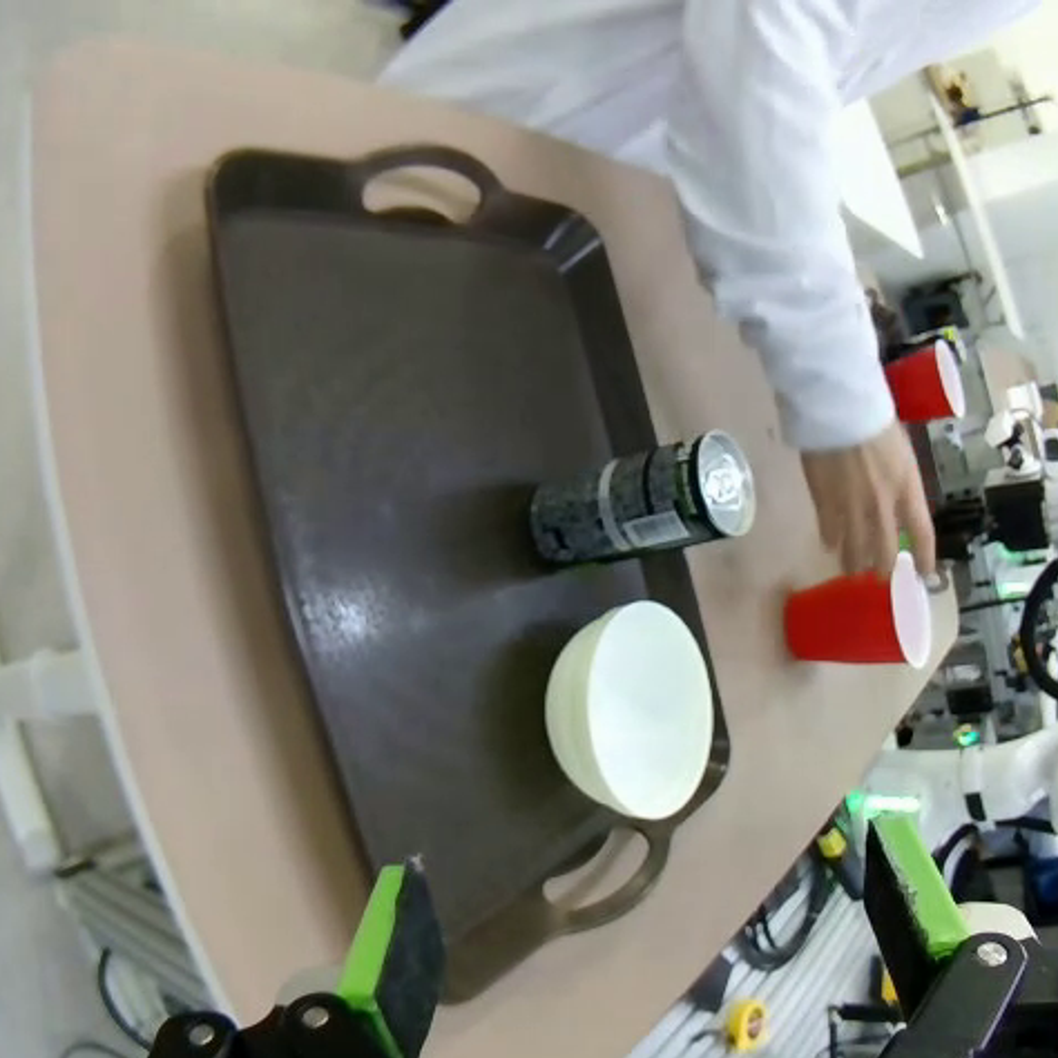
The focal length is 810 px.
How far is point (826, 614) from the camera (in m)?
0.66
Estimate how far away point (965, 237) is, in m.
4.18
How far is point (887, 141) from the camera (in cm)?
386.3
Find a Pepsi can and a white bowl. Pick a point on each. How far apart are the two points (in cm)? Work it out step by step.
Pepsi can: pixel (648, 498), depth ≈ 37.5 cm
White bowl: pixel (635, 706), depth ≈ 40.5 cm
Offset in the image plane ≈ 10.3 cm
Depth offset = 40.5 - 37.5 = 3.0 cm
Distance = sqrt(offset in the image plane^2 + depth offset^2) = sqrt(10.3^2 + 3.0^2) = 10.7 cm
